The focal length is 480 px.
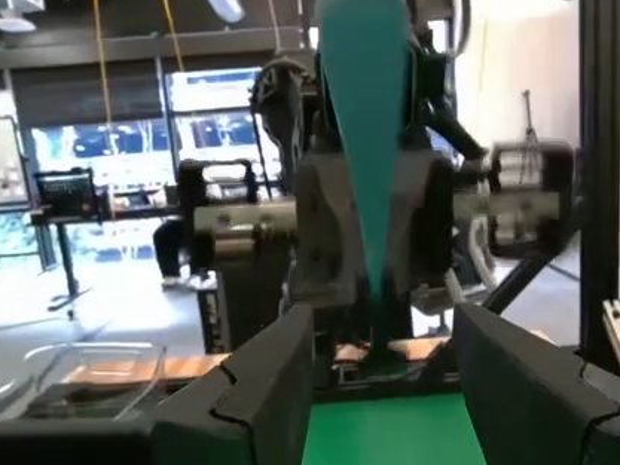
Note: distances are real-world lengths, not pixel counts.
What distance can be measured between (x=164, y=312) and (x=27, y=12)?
105.65 inches

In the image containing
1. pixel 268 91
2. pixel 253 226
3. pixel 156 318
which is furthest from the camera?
pixel 156 318

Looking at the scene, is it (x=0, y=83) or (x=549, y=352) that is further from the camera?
(x=0, y=83)

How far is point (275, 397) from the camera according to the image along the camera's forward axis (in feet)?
0.228

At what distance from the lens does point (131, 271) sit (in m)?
4.188

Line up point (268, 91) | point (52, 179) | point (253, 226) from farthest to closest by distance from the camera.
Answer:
point (52, 179)
point (268, 91)
point (253, 226)

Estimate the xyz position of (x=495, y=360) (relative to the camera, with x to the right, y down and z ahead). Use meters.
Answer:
(0.032, 0.022, 0.081)

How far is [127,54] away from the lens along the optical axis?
160.40 inches

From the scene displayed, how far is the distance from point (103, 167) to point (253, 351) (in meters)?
4.440

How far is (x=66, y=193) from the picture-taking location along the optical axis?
394.5 centimetres

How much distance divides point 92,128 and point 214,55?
46.94 inches

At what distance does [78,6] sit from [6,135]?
121.4cm

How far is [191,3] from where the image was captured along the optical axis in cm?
404.3

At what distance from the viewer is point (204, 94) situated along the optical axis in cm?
410.6

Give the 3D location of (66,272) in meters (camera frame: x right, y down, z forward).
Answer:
(-2.047, 0.340, 4.161)

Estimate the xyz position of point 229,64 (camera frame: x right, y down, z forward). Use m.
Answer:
(-0.664, -1.400, 4.087)

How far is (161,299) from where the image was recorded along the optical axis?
3984mm

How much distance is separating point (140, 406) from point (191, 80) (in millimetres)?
3868

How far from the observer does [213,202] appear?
0.243 meters

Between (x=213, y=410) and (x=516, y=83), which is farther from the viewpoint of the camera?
(x=516, y=83)

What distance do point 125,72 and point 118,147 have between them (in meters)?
0.626

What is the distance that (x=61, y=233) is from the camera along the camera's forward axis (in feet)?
13.374
